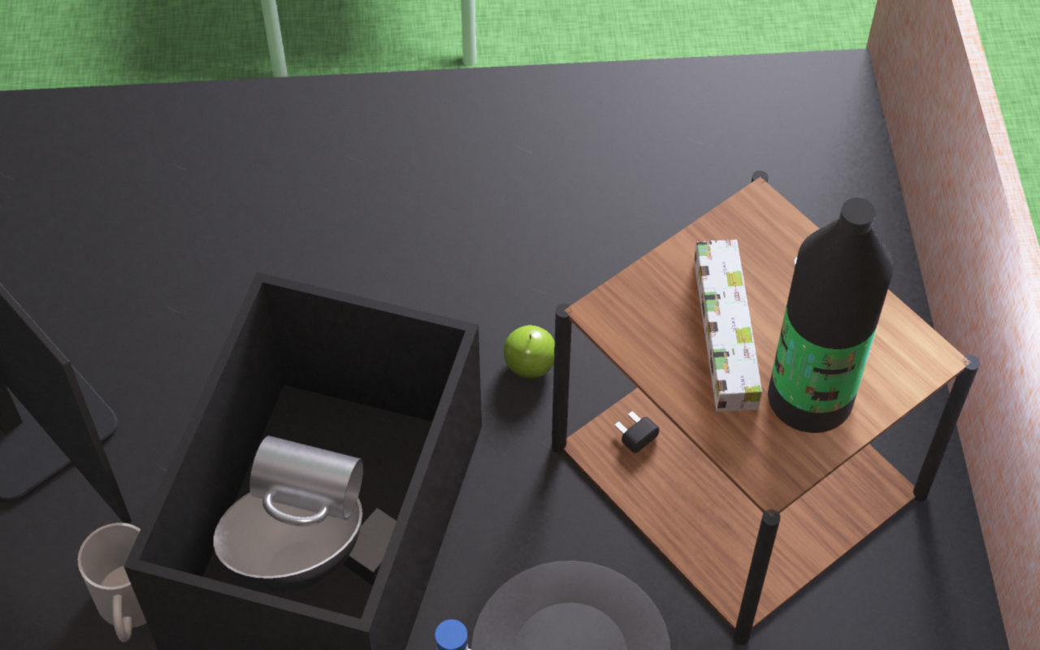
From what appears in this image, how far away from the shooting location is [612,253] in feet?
7.502

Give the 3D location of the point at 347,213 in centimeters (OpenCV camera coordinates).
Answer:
(-22.5, -14.6, 232.3)

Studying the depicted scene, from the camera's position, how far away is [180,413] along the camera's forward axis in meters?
2.153

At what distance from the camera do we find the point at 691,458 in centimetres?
211.0

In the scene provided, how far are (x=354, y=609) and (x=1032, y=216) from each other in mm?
1865

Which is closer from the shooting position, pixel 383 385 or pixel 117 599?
pixel 117 599

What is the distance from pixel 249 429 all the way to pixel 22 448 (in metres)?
0.280

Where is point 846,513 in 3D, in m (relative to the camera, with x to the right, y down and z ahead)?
(0.379, 0.219, 2.069)

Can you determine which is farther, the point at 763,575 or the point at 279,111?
the point at 279,111

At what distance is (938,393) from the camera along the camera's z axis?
2169mm

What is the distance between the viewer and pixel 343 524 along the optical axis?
6.610 feet

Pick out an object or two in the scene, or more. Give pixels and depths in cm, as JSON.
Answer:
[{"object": "charger", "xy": [638, 432], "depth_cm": 210.4}, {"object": "mug", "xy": [110, 571], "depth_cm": 202.8}]

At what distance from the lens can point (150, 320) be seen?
2.229 metres

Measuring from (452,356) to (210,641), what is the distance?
16.14 inches

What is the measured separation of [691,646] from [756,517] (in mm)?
177

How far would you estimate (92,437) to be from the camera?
181.4 cm

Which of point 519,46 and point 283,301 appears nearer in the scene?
point 283,301

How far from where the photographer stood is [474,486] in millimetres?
2098
